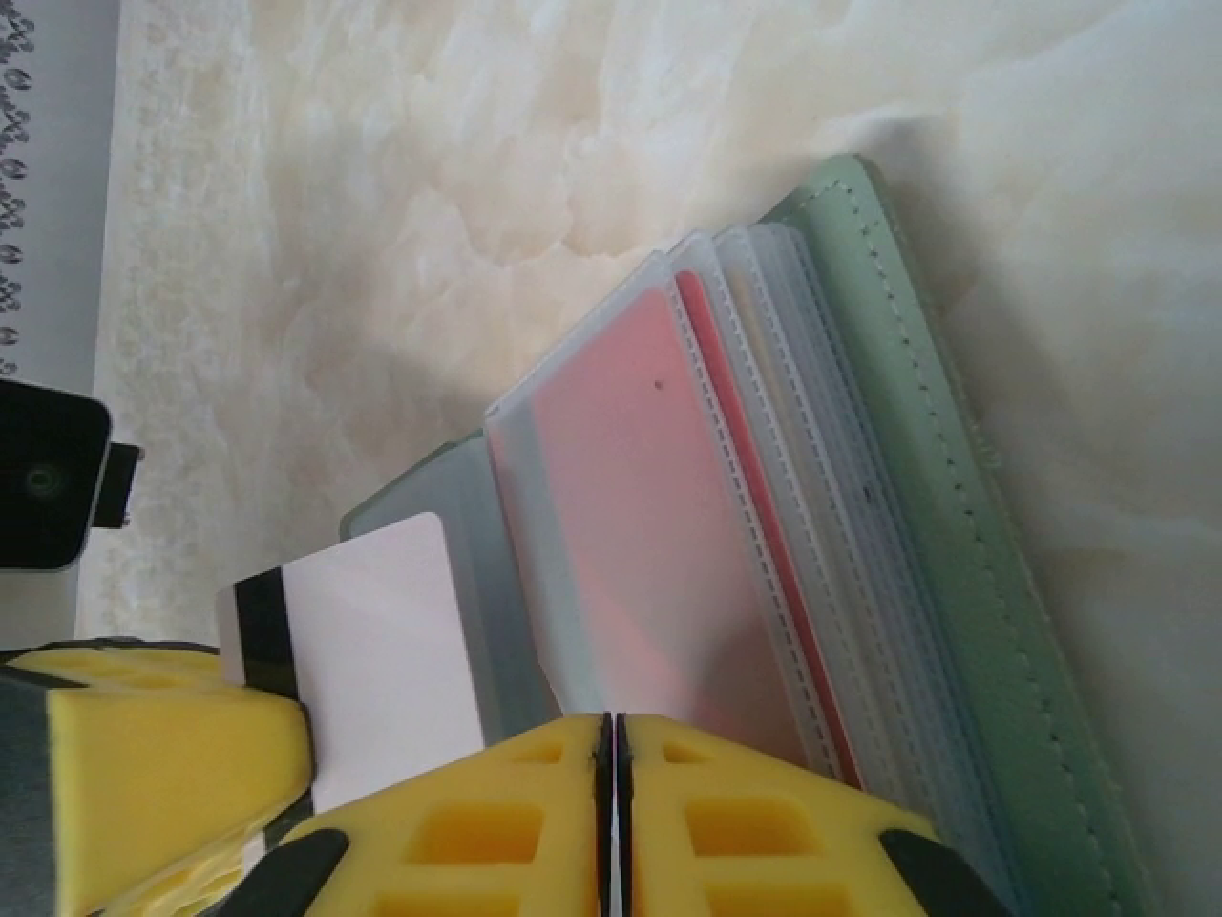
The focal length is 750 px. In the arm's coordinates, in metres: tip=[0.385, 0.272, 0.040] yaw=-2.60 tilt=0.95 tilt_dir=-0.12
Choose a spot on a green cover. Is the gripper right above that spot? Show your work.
Green cover: pixel (1079, 860)
Going straight down, the gripper lands at: (749, 712)
Gap right in the image ~ 0.045 m
Gap up in the image ~ -0.005 m
Image right, in the arm's axes = (cos(yaw), sin(yaw)) = (cos(-2.60), sin(-2.60)) = (-0.857, -0.516)
Image up, in the arm's axes = (-sin(yaw), cos(yaw)) = (0.516, -0.857)
Move = gap right * image right + gap up * image up = 0.045 * (-0.857, -0.516) + (-0.005) * (0.516, -0.857) = (-0.041, -0.019) m
New position = tip + move = (0.385, 0.272) + (-0.041, -0.019) = (0.344, 0.253) m
Distance to move = sqrt((-0.041)**2 + (-0.019)**2) = 0.045 m
Lined up (within 0.02 m)? 0.045 >= 0.02, so no
